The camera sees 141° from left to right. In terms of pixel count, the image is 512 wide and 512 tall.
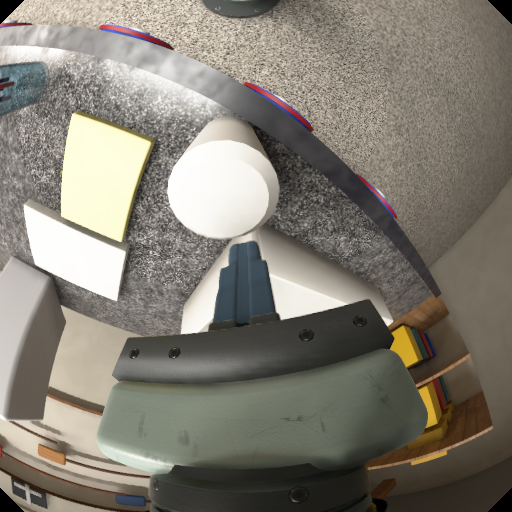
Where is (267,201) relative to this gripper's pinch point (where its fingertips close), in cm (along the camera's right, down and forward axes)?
(1.5, -4.4, 0.2)

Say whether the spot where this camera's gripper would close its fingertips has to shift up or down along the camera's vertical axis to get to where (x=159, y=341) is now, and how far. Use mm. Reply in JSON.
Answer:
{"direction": "down", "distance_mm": 29}

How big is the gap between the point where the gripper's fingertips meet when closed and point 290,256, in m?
0.221

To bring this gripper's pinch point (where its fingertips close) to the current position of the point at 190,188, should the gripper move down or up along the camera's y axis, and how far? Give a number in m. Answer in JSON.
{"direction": "up", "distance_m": 0.051}

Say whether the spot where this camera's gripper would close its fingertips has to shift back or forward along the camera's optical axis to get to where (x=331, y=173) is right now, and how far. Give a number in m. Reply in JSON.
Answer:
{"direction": "forward", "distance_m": 0.157}

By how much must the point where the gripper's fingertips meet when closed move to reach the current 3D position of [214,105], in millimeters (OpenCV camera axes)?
(-53, -219, 88)

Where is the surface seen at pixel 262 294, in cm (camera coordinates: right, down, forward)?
(0.3, 1.7, 9.3)

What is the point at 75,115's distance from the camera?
179mm

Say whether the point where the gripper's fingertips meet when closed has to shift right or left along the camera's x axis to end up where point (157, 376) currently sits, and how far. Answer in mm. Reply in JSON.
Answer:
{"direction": "left", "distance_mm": 24}

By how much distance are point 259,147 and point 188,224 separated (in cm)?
8.6

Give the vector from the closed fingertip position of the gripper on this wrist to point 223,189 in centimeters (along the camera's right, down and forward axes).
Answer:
(-1.7, -5.0, -0.9)

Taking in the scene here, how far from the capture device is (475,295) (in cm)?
168.6

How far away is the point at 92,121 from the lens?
0.643 ft

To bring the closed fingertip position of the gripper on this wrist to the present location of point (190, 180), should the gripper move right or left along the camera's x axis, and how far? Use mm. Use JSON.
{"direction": "left", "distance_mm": 40}

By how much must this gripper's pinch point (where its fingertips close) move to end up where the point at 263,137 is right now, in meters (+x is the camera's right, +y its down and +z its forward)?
(0.018, -0.184, 0.131)

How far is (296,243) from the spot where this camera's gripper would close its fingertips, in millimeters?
281

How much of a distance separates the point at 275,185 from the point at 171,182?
80 mm

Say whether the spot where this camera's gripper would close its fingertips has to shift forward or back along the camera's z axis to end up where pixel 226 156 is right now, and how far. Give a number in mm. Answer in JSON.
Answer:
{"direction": "back", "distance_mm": 26}

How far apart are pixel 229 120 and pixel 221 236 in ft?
0.500

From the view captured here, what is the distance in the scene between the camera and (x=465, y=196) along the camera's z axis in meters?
1.569
